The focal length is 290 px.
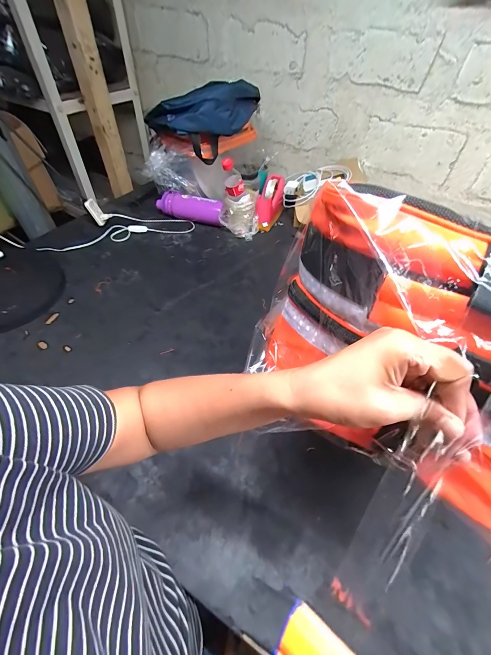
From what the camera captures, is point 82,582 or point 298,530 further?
point 298,530

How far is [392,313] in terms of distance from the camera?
204 mm

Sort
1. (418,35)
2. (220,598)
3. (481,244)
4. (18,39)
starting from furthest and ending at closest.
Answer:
(18,39)
(418,35)
(220,598)
(481,244)

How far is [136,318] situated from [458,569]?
2.389ft

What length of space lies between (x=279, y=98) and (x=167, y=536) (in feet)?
4.415

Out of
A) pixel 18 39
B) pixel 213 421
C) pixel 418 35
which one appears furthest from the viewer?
pixel 18 39

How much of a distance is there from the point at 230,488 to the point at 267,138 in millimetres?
1266

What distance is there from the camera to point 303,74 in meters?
0.988

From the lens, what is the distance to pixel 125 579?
21.8 cm

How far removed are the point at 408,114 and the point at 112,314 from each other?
1081mm

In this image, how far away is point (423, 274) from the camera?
0.188 metres

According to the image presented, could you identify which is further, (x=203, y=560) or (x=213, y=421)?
(x=203, y=560)

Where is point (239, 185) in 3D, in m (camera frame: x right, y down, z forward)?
(-0.019, -0.426, 0.867)

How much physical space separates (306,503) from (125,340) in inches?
19.42

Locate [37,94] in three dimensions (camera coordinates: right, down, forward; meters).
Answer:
(-0.740, -0.829, 1.029)

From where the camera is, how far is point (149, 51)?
121.0 centimetres

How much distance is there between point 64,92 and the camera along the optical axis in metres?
1.111

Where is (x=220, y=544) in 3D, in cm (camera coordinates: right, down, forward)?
(-3.7, 31.9, 42.4)

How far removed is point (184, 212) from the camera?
0.986 meters

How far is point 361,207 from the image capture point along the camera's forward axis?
21.0cm

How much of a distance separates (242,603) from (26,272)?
849 millimetres

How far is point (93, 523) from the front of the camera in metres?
0.226
